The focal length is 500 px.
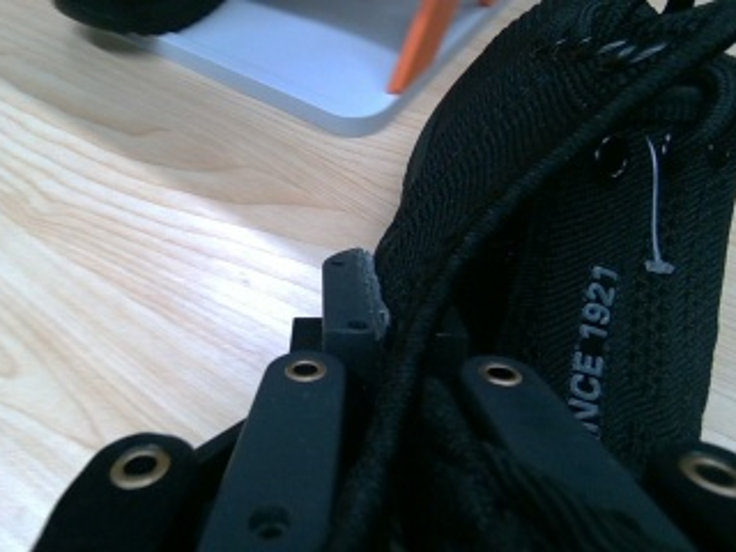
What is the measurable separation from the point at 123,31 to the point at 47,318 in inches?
6.96

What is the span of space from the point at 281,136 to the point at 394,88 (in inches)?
2.45

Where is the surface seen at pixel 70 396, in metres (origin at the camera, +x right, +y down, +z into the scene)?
(-0.107, 0.044, 0.172)

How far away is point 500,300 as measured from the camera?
109mm

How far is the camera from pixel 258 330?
0.628ft

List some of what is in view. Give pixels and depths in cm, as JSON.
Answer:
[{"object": "shoe", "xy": [560, 231], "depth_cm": 10.7}]

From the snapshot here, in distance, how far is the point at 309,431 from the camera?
63mm

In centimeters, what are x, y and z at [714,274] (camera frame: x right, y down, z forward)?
(7.3, 0.0, 11.1)

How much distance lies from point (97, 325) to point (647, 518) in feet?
0.63

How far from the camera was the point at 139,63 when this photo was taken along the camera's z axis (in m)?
0.29

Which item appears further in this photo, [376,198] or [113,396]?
[376,198]

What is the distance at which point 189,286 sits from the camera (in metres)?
0.20

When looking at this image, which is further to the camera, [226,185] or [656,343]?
[226,185]

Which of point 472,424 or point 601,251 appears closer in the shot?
point 472,424

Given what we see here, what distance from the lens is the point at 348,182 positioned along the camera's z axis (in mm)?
237

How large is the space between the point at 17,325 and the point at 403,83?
206mm

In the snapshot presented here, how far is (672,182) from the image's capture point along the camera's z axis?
0.361 feet

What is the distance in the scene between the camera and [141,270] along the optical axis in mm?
204
